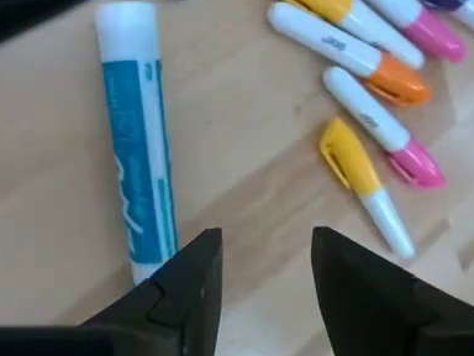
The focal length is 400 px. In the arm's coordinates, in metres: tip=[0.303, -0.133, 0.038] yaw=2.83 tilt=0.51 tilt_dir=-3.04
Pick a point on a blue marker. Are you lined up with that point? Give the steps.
Blue marker: pixel (126, 20)
Going straight down, the gripper lands at: (202, 210)
Offset right in the picture: about -0.031 m
Offset up in the picture: about 0.063 m
Picture right, in the arm's axes = (cos(yaw), sin(yaw)) = (cos(2.83), sin(2.83)) = (-0.952, 0.307)
Picture up, in the arm's axes = (-sin(yaw), cos(yaw)) = (-0.307, -0.952)
Move = offset right * picture right + offset up * picture up = -0.031 * (-0.952, 0.307) + 0.063 * (-0.307, -0.952) = (0.010, -0.069) m
Goal = tip + move = (0.303, -0.133) + (0.010, -0.069) = (0.313, -0.202) m
Distance to move = sqrt(0.010^2 + (-0.069)^2) = 0.070 m
Lined up (within 0.02 m)? 0.070 >= 0.02, so no
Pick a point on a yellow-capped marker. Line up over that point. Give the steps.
Yellow-capped marker: pixel (343, 150)
Going straight down, the gripper lands at: (202, 210)
Offset right in the picture: about 0.061 m
Offset up in the picture: about 0.022 m
Picture right, in the arm's axes = (cos(yaw), sin(yaw)) = (cos(2.83), sin(2.83)) = (-0.952, 0.307)
Picture up, in the arm's axes = (-sin(yaw), cos(yaw)) = (-0.307, -0.952)
Move = offset right * picture right + offset up * picture up = 0.061 * (-0.952, 0.307) + 0.022 * (-0.307, -0.952) = (-0.065, -0.002) m
Goal = tip + move = (0.303, -0.133) + (-0.065, -0.002) = (0.238, -0.135) m
Distance to move = sqrt((-0.065)^2 + (-0.002)^2) = 0.065 m
Already lined up (within 0.02 m)? 0.065 >= 0.02, so no
